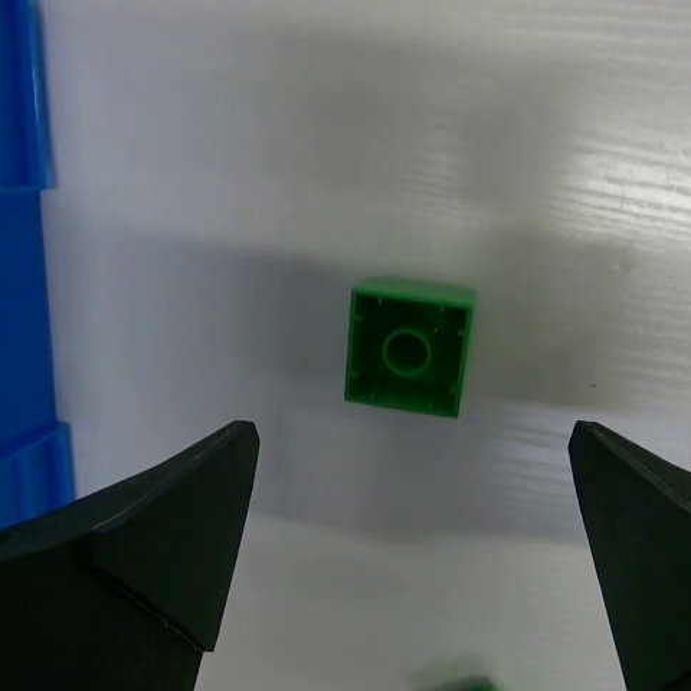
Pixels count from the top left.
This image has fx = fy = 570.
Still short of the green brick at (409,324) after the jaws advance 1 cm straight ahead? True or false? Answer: True
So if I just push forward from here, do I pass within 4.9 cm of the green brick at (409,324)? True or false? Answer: True
